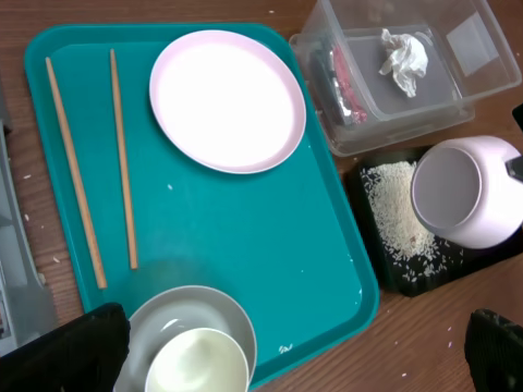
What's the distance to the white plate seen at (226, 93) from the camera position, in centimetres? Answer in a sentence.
The estimated depth of the white plate seen at (226, 93) from the camera is 43.0cm.
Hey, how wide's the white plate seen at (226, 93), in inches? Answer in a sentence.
From the image, the width of the white plate seen at (226, 93) is estimated at 7.3in.
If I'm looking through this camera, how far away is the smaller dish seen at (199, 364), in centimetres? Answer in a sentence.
The depth of the smaller dish seen at (199, 364) is 30.2cm.
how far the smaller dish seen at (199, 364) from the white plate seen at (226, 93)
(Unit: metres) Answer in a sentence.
The straight-line distance between the smaller dish seen at (199, 364) and the white plate seen at (226, 93) is 0.299m.
